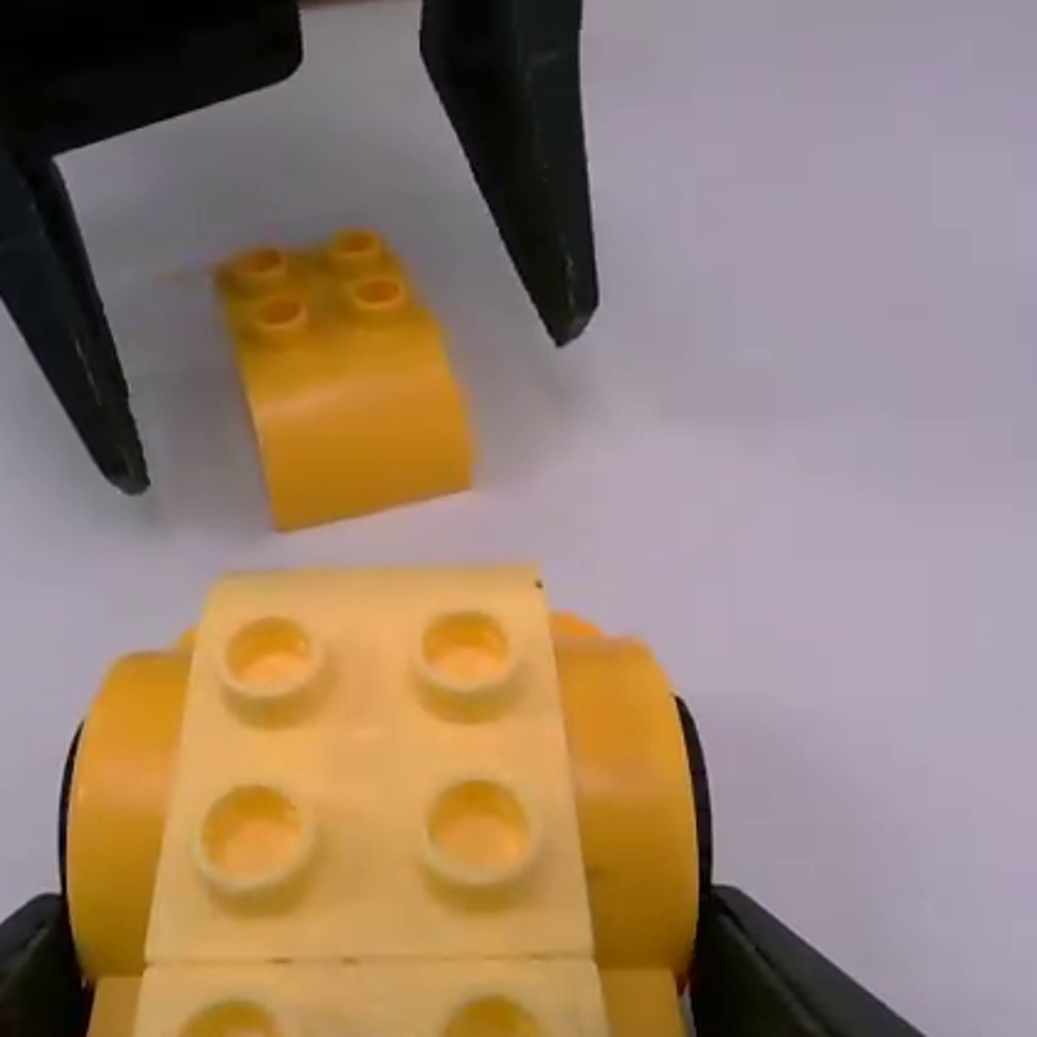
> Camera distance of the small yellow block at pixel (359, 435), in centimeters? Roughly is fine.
Roughly 15 cm.
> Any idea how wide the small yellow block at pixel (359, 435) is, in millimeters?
Roughly 32 mm.
